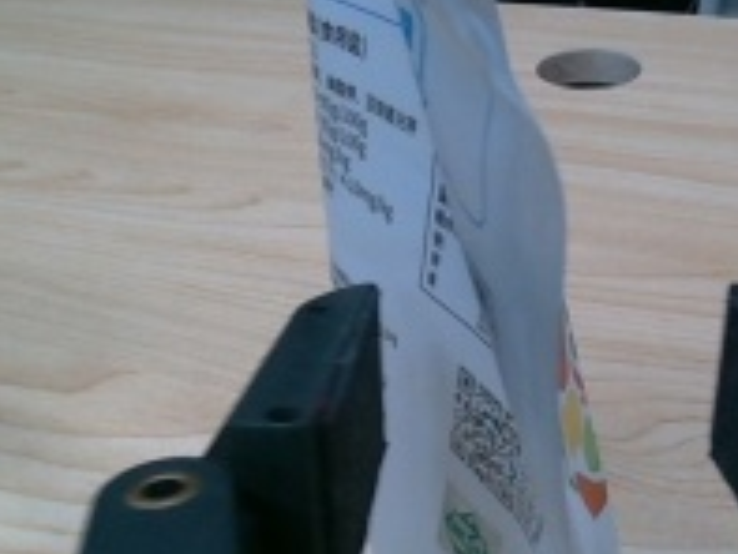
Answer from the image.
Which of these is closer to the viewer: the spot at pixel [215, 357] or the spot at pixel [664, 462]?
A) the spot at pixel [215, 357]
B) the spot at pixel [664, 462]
B)
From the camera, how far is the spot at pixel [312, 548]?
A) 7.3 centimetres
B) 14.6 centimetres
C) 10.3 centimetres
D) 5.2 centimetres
A)
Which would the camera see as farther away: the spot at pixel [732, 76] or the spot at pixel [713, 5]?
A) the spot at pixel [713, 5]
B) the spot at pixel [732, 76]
A)
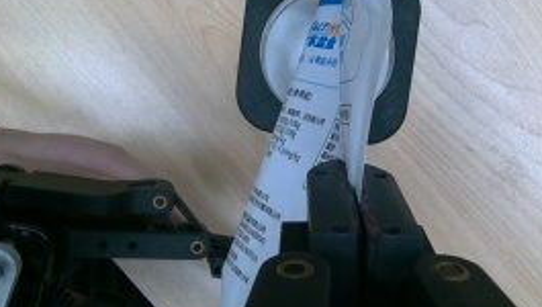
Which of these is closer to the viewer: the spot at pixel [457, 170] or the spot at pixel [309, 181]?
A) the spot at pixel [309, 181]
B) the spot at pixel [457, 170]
A)
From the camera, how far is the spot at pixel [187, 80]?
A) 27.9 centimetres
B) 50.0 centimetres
A)
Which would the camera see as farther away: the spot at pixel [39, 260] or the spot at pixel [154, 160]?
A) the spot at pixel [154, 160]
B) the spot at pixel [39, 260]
A)
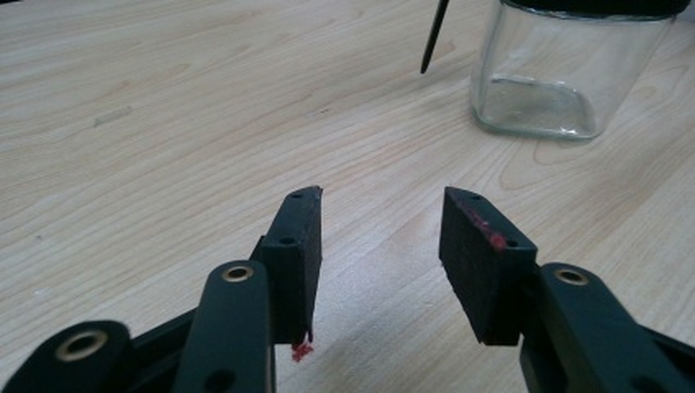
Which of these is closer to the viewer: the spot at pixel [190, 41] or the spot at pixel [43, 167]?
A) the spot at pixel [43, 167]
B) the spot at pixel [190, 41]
A)
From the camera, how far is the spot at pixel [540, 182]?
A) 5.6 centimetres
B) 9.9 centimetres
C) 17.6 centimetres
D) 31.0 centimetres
C)
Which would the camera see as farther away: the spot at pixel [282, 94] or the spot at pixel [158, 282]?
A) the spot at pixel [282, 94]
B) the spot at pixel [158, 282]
A)
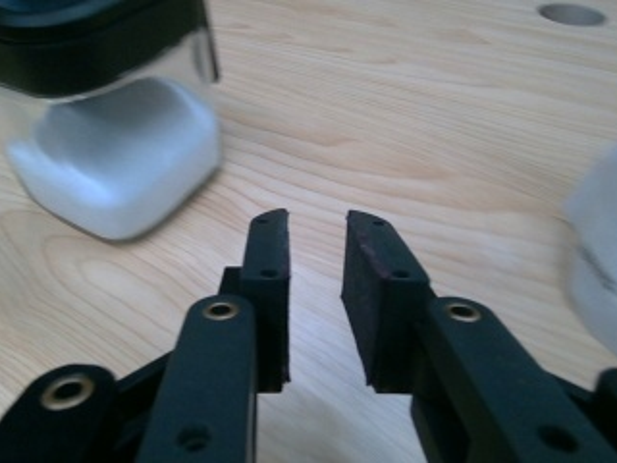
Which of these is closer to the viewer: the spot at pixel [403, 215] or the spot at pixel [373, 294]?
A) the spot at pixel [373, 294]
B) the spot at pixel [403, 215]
A)
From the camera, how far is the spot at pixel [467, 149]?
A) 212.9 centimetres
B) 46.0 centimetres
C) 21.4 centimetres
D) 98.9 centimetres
C)
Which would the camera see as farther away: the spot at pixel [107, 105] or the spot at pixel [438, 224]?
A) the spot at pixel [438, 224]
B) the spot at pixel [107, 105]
A)
